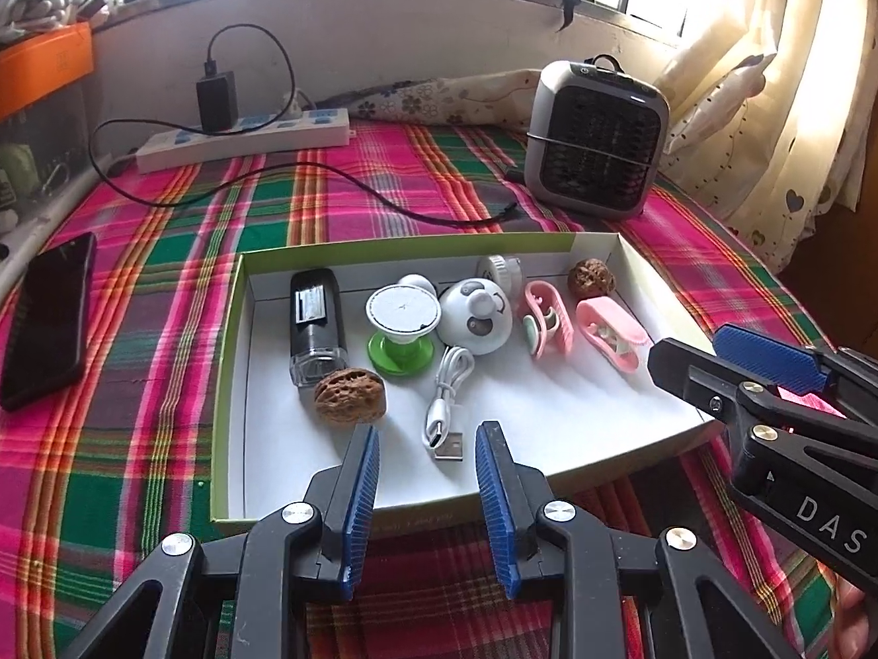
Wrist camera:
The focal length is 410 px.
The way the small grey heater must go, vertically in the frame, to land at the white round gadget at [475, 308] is down.
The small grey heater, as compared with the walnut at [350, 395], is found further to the right in the image.
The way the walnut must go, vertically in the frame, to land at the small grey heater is up.
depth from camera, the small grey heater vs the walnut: farther
